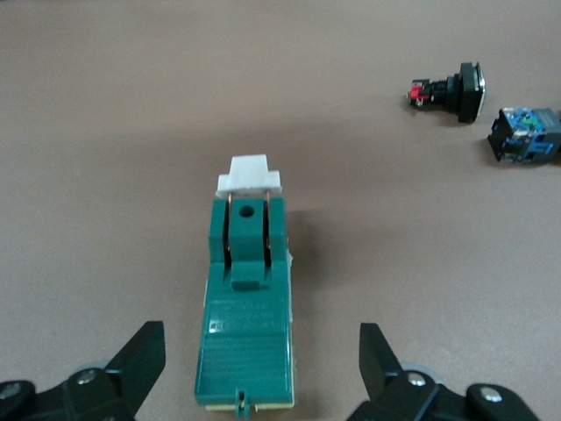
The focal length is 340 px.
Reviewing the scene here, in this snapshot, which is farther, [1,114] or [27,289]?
[1,114]

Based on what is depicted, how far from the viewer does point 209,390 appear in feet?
0.487

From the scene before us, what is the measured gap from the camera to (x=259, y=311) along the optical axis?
0.556 feet

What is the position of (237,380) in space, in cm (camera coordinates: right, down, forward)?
(-2.0, 7.4, 15.0)

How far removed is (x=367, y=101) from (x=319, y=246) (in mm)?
185

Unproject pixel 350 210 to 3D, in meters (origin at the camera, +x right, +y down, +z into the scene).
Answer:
(0.049, -0.002, 0.250)

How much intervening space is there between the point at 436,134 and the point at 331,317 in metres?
0.201

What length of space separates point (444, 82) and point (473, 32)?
187 mm

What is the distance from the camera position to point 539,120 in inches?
10.47

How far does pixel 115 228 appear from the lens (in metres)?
0.246

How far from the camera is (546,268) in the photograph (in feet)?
0.703

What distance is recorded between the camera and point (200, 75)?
38.4cm

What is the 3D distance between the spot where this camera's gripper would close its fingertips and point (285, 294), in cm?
2.6

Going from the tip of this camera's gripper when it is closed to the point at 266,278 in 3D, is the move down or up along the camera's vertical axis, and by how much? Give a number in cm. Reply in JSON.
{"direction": "up", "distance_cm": 2.8}

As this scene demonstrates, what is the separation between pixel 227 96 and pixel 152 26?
228 mm

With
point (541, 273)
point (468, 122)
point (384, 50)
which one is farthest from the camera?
point (384, 50)

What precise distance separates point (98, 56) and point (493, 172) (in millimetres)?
461

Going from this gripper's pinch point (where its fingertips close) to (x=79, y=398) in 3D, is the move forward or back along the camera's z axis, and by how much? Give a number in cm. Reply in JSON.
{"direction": "back", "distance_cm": 6.7}

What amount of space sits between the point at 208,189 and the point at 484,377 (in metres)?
0.216

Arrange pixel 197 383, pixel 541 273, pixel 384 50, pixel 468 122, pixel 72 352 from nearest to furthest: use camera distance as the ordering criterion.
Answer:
pixel 197 383
pixel 72 352
pixel 541 273
pixel 468 122
pixel 384 50

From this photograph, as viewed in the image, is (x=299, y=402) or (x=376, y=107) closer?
(x=299, y=402)

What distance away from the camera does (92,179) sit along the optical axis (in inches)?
11.01

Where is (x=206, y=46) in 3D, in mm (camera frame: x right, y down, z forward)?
(-99, -216, 433)

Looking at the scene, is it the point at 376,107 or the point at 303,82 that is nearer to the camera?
the point at 376,107

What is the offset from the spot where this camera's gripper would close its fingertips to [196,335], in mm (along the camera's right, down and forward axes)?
(-39, 7, 29)

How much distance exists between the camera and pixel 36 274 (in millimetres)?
222

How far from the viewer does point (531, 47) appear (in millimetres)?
402
